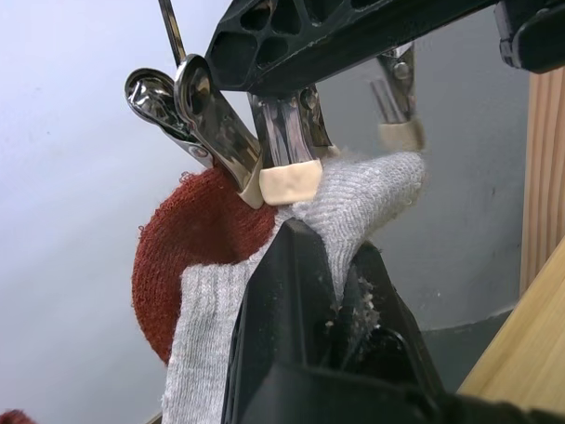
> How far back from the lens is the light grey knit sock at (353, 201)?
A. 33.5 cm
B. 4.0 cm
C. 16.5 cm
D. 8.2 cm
D.
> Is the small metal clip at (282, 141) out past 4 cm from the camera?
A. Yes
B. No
A.
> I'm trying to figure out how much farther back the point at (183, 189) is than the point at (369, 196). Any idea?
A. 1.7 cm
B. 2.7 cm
B.
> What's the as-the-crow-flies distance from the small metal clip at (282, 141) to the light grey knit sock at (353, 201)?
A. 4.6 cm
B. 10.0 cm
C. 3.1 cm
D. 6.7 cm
C.
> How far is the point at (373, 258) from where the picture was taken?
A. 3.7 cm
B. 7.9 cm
B.
